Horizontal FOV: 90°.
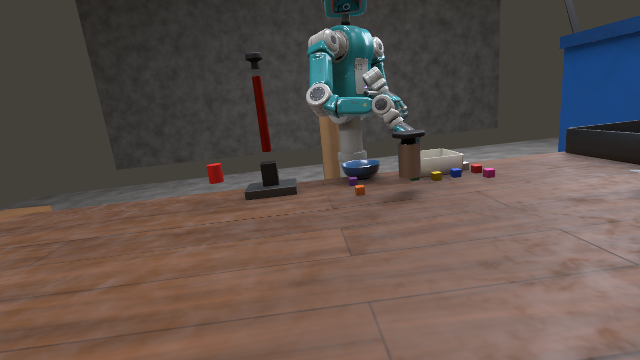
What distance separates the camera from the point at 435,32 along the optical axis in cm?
834.6

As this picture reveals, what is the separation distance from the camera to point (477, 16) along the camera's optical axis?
8.339 metres

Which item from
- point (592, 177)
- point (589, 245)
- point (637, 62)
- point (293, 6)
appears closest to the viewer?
point (589, 245)

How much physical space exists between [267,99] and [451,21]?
203.00 inches

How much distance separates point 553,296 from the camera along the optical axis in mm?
351

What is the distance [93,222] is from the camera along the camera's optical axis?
2.675 feet

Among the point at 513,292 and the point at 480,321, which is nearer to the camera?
the point at 480,321

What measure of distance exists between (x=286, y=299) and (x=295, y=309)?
0.083 ft

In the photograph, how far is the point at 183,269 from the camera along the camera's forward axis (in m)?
0.506

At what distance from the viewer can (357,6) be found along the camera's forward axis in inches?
44.31

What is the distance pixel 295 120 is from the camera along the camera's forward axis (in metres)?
8.558

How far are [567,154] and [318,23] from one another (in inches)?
318.40

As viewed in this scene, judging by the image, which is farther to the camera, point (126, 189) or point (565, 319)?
point (126, 189)

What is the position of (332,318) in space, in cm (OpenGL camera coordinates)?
(1.4, -15.2, -35.3)

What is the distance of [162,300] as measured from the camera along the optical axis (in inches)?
16.70

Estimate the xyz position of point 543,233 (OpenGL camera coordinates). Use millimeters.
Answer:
(347, -83, -501)

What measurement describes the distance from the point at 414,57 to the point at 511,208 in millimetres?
8732

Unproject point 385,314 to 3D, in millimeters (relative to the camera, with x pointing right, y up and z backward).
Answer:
(71, -146, -351)

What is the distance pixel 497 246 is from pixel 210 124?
8671 mm

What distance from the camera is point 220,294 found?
424 mm

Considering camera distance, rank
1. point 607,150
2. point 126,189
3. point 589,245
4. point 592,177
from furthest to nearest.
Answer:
point 126,189 > point 607,150 > point 592,177 > point 589,245

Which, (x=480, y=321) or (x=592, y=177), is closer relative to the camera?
(x=480, y=321)

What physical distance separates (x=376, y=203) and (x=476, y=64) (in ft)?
30.782
